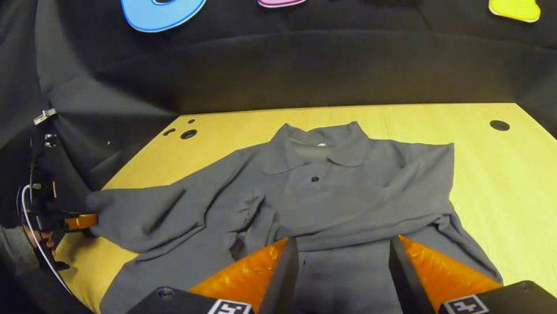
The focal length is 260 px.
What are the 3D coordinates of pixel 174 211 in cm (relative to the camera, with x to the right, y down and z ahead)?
(-19.9, 11.5, 43.5)

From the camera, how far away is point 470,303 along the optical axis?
0.06 meters

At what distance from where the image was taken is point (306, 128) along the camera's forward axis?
61.3 centimetres

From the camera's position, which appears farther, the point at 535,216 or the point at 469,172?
the point at 469,172

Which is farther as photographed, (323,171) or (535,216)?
(323,171)

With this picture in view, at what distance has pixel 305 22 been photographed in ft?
1.56

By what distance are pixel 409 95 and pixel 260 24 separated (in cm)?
43.4

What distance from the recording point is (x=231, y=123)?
0.72 meters

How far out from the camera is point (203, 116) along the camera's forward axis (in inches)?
31.97

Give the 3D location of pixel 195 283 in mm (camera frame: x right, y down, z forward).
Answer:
(-126, 199, 299)

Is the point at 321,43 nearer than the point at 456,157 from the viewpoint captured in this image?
No

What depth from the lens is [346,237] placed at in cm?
29.7

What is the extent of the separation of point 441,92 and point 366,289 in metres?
0.58

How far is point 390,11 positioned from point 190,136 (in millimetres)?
634

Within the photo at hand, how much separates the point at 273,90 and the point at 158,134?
0.42m

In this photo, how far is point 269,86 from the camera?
655mm

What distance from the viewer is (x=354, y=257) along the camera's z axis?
11.24 inches

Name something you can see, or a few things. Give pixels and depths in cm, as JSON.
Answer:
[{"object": "grey collared shirt", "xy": [342, 182], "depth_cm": 42.5}, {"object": "black cloth wall", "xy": [334, 64], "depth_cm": 55.8}, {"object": "wooden table", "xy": [538, 190], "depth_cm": 25.8}]
